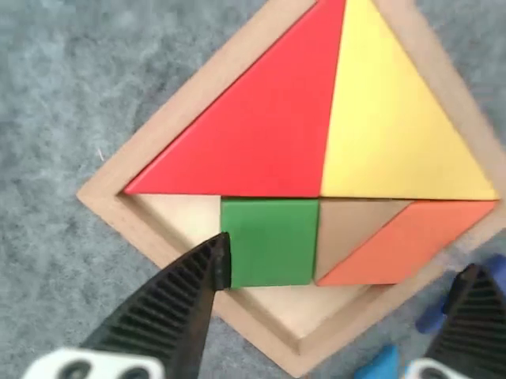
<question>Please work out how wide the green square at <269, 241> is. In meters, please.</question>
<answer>The real-world width of the green square at <269, 241> is close to 0.033 m.</answer>
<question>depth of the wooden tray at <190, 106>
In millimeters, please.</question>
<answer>From the lens, the wooden tray at <190, 106> is about 119 mm away.</answer>
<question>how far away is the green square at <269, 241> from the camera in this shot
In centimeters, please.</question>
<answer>Looking through the camera, the green square at <269, 241> is about 13.6 cm away.</answer>
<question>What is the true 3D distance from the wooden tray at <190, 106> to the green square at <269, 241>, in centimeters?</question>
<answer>distance from the wooden tray at <190, 106> to the green square at <269, 241> is roughly 5.7 cm</answer>
